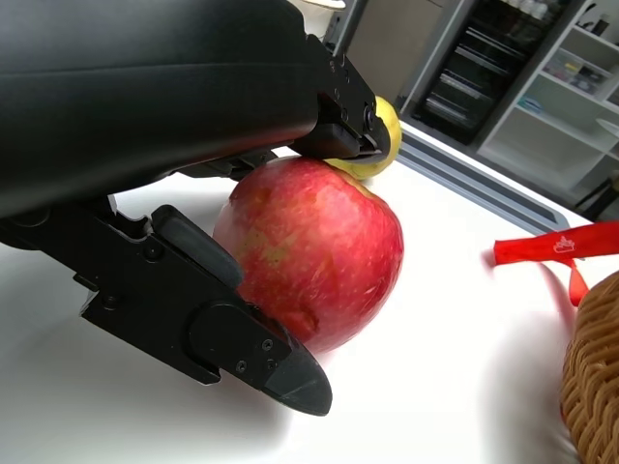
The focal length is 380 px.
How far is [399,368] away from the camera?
0.600ft

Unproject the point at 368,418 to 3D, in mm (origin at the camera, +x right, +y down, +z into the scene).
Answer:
(22, 77, 158)

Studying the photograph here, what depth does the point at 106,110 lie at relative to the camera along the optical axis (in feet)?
0.201

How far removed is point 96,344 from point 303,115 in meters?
0.117

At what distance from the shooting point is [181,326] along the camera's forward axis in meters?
0.093

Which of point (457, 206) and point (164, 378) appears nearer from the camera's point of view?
point (164, 378)

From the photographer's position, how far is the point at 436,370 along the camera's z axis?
0.621 ft

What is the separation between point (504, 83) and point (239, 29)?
3.609m

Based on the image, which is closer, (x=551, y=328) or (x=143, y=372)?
(x=143, y=372)

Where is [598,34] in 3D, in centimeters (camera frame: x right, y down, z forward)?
(207.1, -144.8, 277.6)

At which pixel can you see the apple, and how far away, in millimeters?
(314, 251), 119 millimeters

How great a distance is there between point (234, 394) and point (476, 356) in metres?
0.134

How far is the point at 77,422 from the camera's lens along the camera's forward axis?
12.1cm

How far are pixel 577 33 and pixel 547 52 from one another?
0.249 meters

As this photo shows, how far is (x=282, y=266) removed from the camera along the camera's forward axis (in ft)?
0.392

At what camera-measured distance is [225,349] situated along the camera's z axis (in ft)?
0.318

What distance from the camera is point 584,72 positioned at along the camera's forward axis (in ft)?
9.492

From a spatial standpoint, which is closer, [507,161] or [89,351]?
[89,351]
